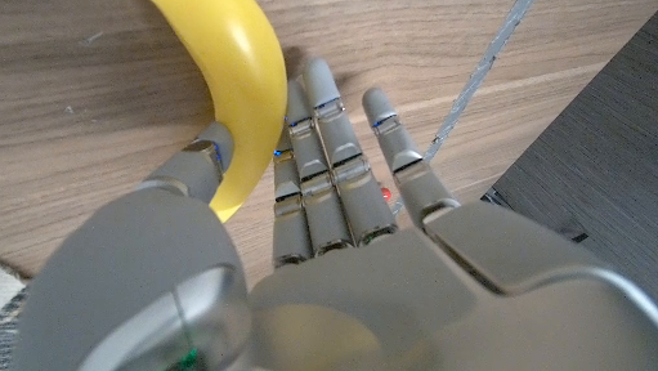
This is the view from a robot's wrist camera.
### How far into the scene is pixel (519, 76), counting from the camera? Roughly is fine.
around 0.29 m

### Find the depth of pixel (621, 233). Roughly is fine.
around 1.47 m

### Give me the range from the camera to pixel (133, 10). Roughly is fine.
around 0.10 m

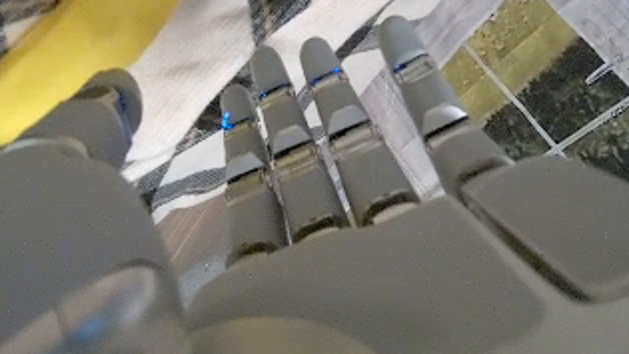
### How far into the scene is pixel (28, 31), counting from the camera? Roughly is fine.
around 0.16 m

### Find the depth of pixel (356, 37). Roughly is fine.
around 0.39 m

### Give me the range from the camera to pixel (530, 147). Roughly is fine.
around 0.45 m

